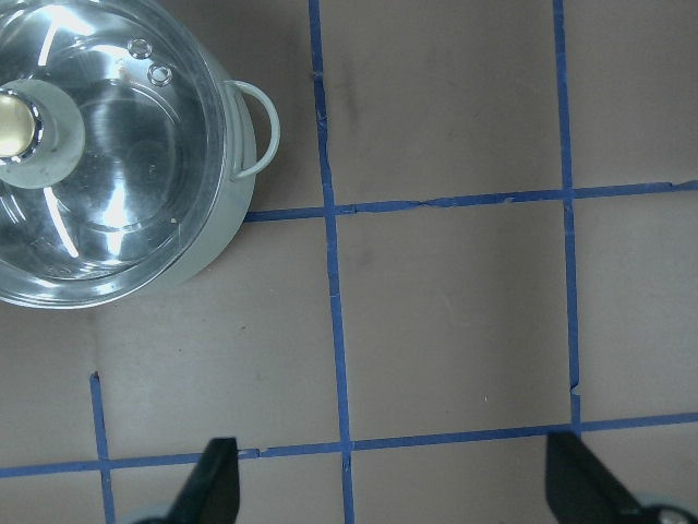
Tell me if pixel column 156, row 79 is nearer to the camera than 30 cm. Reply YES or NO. NO
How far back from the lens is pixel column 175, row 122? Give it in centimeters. About 40.5 cm
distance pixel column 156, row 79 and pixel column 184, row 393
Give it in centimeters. About 29.5 cm
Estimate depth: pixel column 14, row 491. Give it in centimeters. About 50.9 cm
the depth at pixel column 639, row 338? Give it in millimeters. About 508 mm
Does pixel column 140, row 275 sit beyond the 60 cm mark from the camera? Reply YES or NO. NO
